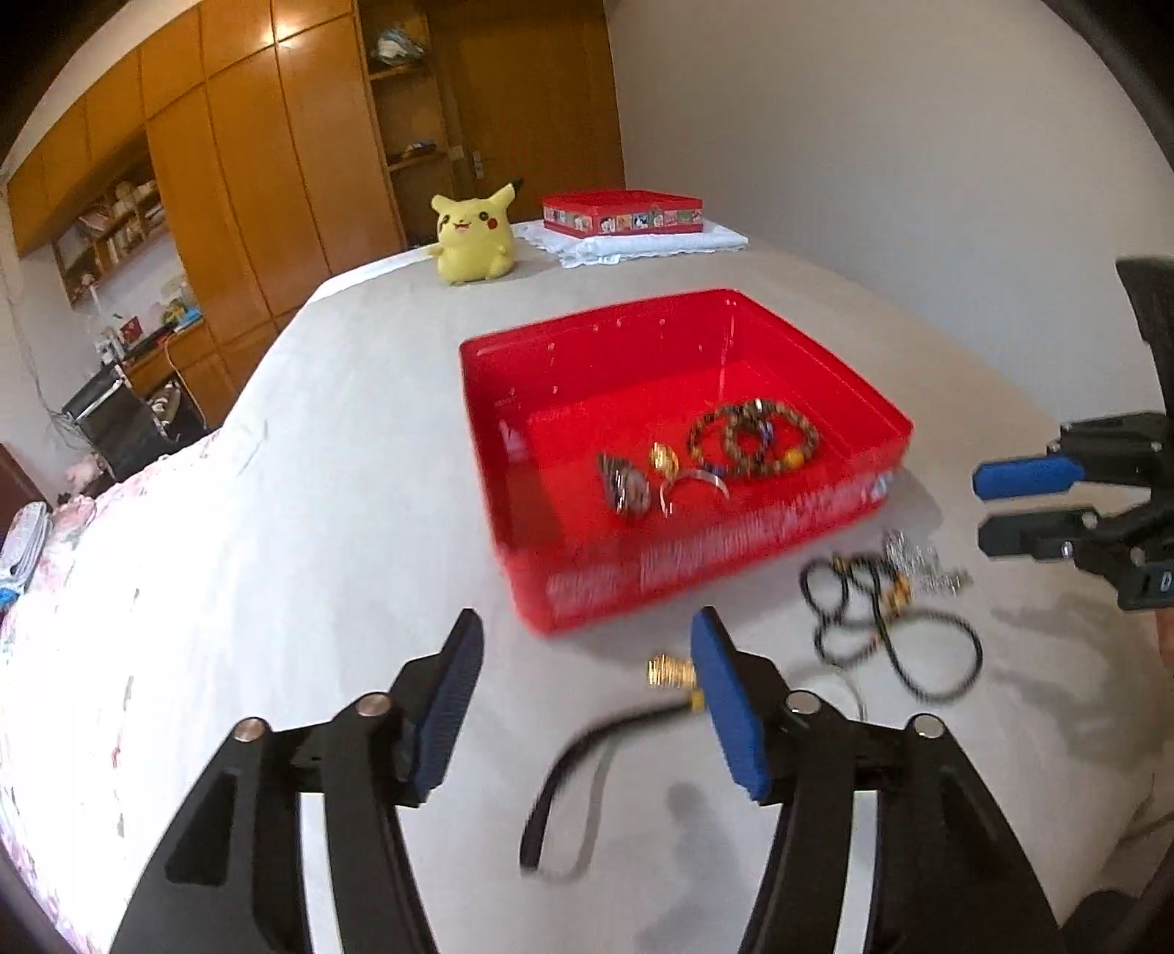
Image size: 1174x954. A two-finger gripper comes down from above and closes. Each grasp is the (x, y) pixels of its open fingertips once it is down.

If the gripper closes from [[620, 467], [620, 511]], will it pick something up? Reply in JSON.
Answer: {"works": false, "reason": "too_narrow"}

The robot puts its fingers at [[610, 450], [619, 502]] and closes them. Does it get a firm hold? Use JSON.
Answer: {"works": false, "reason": "finger_hits_object"}

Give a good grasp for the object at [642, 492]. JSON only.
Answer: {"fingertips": [[586, 494], [660, 478]]}

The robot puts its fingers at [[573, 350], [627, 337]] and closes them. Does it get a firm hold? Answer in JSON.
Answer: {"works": false, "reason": "too_narrow"}

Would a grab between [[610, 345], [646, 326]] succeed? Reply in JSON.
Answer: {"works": false, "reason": "slips"}

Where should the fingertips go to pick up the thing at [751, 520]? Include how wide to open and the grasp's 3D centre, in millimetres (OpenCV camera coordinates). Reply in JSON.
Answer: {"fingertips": [[445, 454], [513, 432]], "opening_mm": 47, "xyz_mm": [-70, -36, 284]}

